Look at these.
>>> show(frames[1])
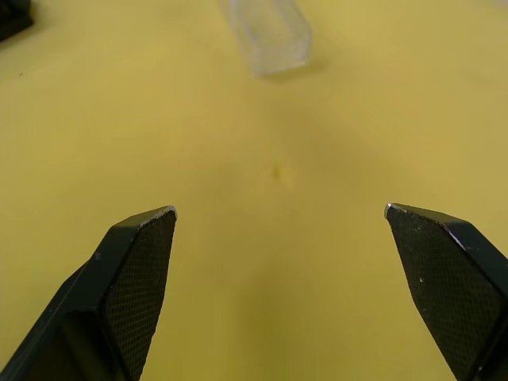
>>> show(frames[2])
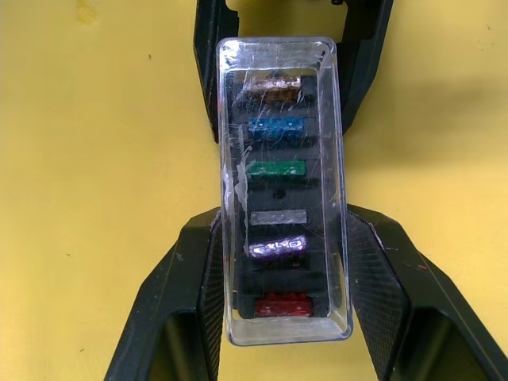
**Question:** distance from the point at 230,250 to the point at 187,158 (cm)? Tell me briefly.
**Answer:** Around 5.6 cm.

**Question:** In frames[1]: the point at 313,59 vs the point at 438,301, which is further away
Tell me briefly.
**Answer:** The point at 313,59 is further.

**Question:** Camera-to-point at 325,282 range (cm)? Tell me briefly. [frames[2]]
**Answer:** That's 9.3 cm.

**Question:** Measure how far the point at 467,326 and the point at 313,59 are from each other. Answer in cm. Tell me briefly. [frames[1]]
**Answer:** Roughly 16.3 cm in a straight line.

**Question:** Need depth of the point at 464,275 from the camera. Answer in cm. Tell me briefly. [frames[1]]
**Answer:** 6.6 cm or so.

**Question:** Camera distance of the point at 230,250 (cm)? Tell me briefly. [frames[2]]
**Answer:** 9.4 cm.

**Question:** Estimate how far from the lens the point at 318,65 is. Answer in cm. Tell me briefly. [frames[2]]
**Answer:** Looks like 9.8 cm.

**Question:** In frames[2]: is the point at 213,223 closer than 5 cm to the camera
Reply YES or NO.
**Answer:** NO

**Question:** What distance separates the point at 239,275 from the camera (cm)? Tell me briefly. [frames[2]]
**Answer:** It's roughly 9.4 cm from the lens.

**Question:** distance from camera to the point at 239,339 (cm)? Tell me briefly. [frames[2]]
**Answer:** 9.0 cm, roughly.

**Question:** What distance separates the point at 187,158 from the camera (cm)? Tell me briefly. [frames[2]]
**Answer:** Around 13.5 cm.

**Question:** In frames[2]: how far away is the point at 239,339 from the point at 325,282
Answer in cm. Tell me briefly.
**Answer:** Straight line: 3.1 cm.

